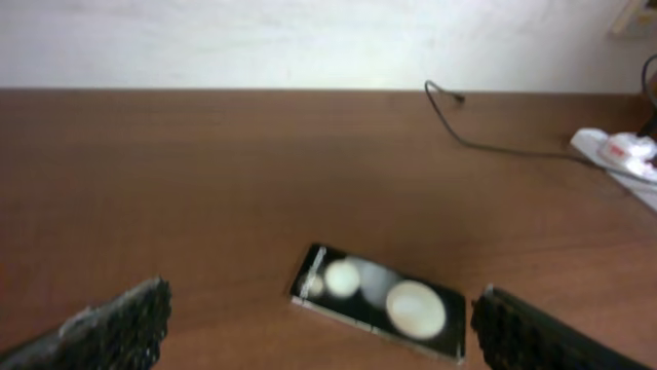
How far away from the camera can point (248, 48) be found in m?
0.54

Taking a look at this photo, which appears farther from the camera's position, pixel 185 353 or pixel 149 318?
pixel 185 353

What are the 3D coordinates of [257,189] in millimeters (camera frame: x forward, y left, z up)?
(408, 88, -5)

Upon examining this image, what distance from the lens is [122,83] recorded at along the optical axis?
523mm

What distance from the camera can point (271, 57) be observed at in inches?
21.84

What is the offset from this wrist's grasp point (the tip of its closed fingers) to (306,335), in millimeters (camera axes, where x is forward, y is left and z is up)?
(194, 19, -97)

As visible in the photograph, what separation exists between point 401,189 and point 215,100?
330 millimetres

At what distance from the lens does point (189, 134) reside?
468 mm

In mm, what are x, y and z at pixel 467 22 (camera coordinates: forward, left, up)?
(601, -252, 296)

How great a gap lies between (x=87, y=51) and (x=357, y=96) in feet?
1.41

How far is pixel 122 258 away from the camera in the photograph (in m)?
0.32

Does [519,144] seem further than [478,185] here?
Yes

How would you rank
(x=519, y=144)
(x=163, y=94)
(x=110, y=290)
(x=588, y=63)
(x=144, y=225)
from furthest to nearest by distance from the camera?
(x=588, y=63) → (x=519, y=144) → (x=163, y=94) → (x=144, y=225) → (x=110, y=290)

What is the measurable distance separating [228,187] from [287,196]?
7.3cm

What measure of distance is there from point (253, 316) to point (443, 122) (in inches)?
18.23

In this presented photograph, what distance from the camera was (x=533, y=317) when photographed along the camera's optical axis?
0.247ft

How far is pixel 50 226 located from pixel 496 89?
800 mm

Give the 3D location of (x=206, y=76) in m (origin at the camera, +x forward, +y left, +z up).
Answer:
(0.550, 0.202, 0.180)

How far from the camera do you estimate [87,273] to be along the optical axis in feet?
0.98

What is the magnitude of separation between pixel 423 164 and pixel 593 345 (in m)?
0.45

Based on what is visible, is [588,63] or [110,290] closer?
[110,290]

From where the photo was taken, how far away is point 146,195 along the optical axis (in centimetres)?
37.6

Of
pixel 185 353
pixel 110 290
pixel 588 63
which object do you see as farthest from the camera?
pixel 588 63

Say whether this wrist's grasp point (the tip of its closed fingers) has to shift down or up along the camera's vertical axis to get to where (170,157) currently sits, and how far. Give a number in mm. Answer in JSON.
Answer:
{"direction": "up", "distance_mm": 69}

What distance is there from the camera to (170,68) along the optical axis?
0.53 m

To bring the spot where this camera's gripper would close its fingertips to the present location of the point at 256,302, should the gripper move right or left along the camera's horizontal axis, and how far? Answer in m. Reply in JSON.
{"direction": "left", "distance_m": 0.066}

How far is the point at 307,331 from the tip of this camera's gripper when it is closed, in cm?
21.9
